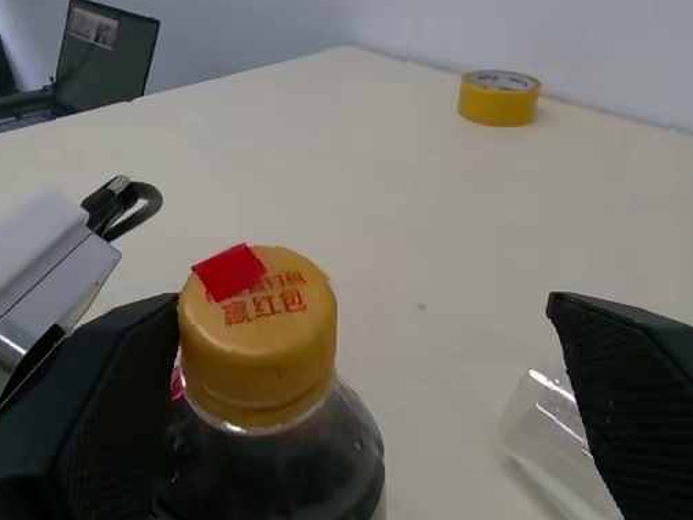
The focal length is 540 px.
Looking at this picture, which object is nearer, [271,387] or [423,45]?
[271,387]

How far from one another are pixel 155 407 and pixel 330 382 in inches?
1.41

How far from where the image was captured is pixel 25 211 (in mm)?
119

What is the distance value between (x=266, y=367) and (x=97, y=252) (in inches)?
2.50

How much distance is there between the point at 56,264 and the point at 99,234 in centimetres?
1.8

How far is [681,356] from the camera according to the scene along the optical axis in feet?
0.243

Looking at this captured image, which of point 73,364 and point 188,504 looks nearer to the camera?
point 73,364

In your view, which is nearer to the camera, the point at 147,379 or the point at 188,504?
the point at 147,379

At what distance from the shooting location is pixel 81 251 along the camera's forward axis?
0.123m

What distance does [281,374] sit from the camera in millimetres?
90

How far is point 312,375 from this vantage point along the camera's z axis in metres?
0.095

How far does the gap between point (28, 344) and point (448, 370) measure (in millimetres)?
232

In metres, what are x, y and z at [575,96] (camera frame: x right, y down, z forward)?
(0.272, -0.195, 0.657)

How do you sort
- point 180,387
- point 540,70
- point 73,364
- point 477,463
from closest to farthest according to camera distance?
1. point 73,364
2. point 180,387
3. point 477,463
4. point 540,70

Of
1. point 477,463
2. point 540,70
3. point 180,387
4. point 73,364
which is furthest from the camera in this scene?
point 540,70

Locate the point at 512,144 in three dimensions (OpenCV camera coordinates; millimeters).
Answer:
(172, -121, 574)

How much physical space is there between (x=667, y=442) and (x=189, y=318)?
71 millimetres

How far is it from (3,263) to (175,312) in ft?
0.160

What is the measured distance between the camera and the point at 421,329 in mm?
326

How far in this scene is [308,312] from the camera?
95mm

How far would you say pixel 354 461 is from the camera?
0.118 metres

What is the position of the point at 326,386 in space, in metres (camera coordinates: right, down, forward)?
(-0.004, 0.024, 0.102)

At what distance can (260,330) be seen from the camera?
0.299 ft
